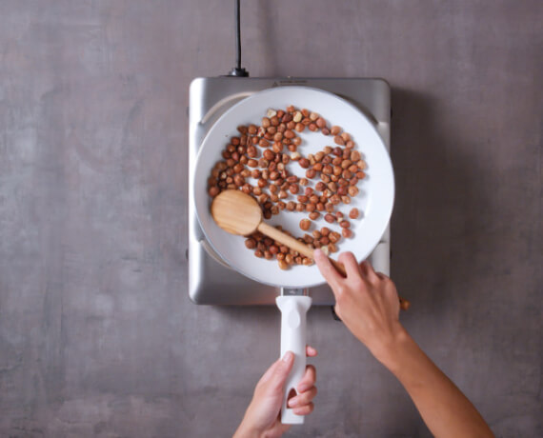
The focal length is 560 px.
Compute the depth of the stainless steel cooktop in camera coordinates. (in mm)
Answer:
725
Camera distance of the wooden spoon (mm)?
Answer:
698
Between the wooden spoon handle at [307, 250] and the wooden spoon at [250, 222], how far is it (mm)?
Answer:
80
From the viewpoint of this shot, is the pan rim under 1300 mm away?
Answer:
yes
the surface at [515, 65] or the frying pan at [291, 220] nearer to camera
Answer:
frying pan at [291, 220]
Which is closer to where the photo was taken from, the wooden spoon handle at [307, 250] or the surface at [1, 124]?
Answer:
wooden spoon handle at [307, 250]
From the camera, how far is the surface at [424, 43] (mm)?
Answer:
824
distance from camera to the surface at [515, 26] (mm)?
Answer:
832
